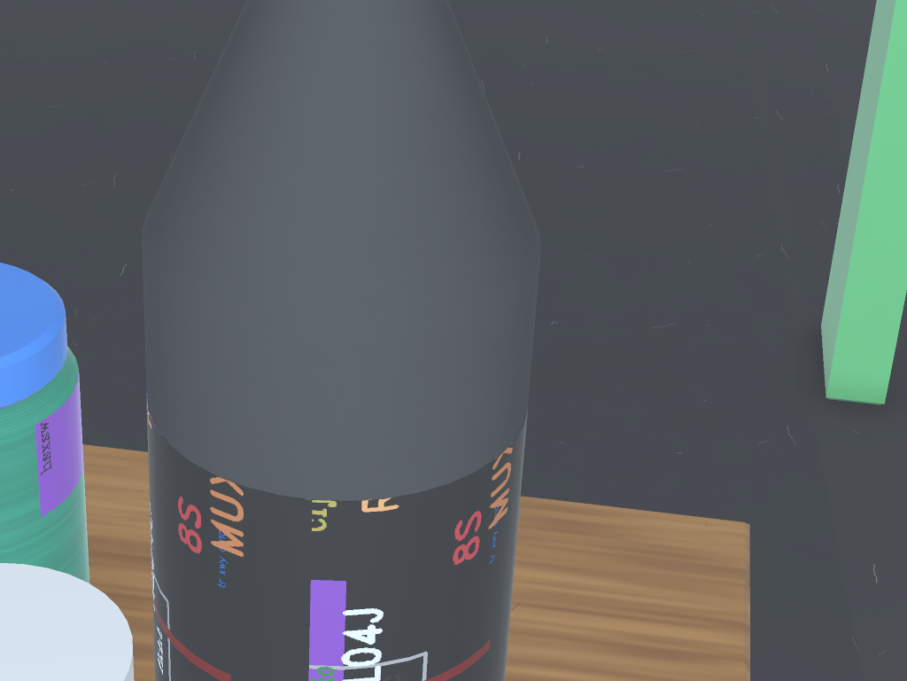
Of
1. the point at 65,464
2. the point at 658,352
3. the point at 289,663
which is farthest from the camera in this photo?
the point at 658,352

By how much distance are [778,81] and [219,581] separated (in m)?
2.23

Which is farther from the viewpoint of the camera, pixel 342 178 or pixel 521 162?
pixel 521 162

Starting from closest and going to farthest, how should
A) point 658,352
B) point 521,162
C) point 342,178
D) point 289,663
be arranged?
point 342,178, point 289,663, point 658,352, point 521,162

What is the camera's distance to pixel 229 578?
376mm

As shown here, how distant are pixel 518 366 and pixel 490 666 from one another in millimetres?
72

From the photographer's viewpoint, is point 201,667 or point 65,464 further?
point 65,464

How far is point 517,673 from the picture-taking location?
0.55 metres

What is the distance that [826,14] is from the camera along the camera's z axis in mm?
2746

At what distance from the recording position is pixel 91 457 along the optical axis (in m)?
0.63

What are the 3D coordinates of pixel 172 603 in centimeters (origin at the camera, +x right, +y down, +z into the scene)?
(-5.6, 5.3, 39.3)

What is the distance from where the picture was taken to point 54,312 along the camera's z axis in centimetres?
50.4

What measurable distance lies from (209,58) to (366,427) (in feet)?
7.18

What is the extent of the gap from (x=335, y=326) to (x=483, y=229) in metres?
0.03

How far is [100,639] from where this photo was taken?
7.79 inches

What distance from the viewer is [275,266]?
342 millimetres

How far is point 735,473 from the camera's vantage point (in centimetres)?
174.2

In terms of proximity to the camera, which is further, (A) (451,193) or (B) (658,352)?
(B) (658,352)

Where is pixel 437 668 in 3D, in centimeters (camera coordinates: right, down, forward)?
(-0.3, 6.5, 39.0)

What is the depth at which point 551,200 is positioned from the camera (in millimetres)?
2193

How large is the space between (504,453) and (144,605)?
22.3 cm

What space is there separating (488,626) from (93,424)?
139.5 centimetres

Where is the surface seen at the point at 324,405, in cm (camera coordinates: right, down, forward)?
(-2.3, 1.2, 35.0)
